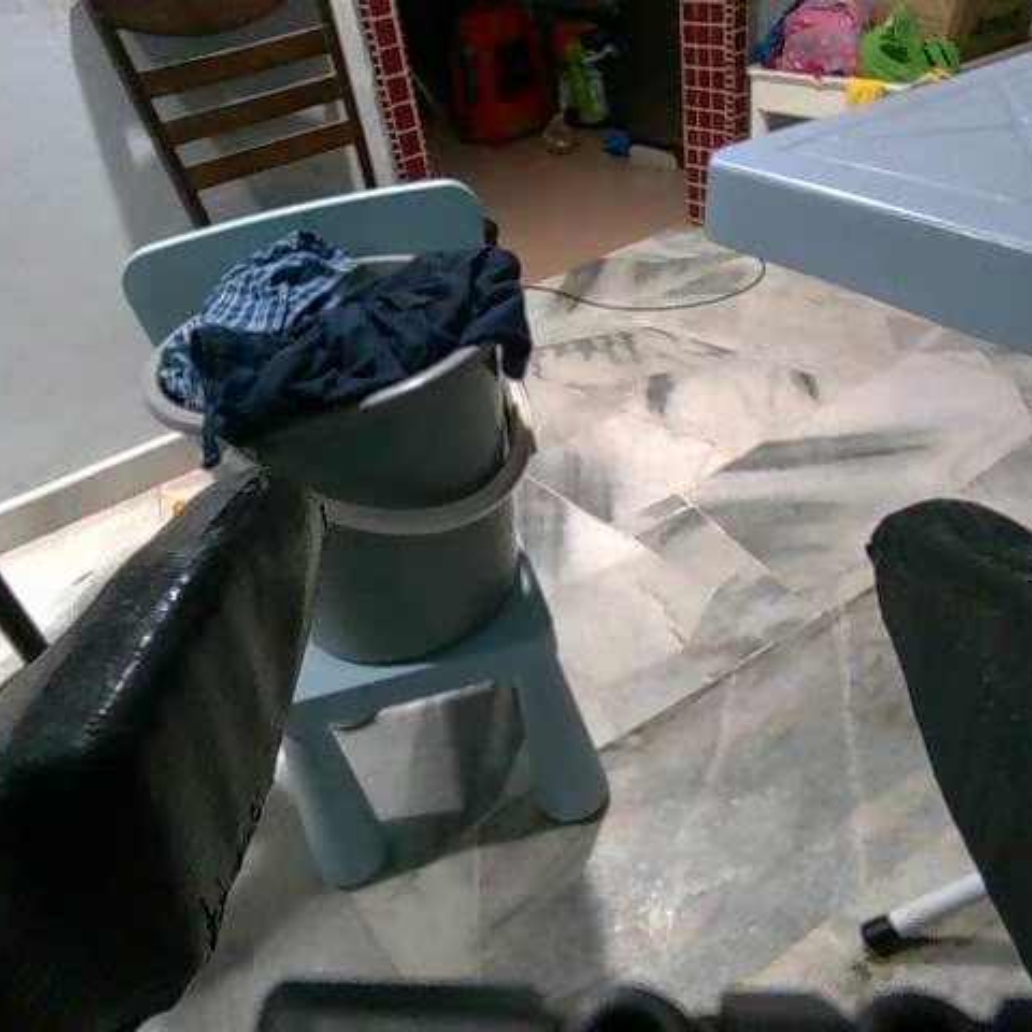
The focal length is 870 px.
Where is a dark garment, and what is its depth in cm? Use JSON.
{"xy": [459, 299], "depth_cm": 74.8}
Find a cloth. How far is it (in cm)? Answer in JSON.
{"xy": [287, 280], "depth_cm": 80.8}
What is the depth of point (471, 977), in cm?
87.8
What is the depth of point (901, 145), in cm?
43.7
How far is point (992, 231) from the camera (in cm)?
34.4
